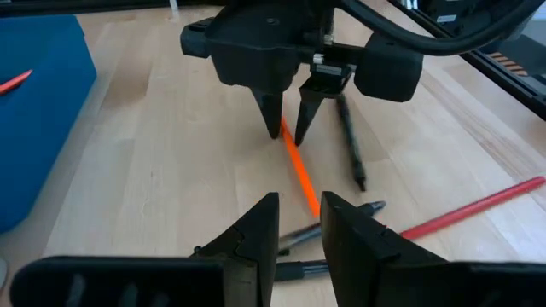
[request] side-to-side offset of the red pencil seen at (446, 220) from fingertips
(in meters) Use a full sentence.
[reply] To line the gripper up with the red pencil seen at (446, 220), it needs to move 0.119 m to the right.
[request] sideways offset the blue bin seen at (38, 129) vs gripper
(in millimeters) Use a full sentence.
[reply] Compared with the fingertips, the blue bin seen at (38, 129) sits off to the side by 208 mm to the left.
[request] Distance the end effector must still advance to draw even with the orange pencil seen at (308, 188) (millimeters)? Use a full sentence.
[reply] The axial distance from the jaws to the orange pencil seen at (308, 188) is 110 mm.
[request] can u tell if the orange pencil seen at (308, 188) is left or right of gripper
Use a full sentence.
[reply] Horizontally, the orange pencil seen at (308, 188) is offset from the gripper to the right.
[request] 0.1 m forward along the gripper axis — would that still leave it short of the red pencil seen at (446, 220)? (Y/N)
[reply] N
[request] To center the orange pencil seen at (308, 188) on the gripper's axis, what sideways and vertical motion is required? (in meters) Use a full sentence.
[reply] The sideways and vertical offset from the gripper's axis to the orange pencil seen at (308, 188) is 0.017 m to the right and 0.048 m down.
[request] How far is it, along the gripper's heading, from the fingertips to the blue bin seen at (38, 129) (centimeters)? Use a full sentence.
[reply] To be level with the blue bin seen at (38, 129), the gripper must still advance 12.4 cm.
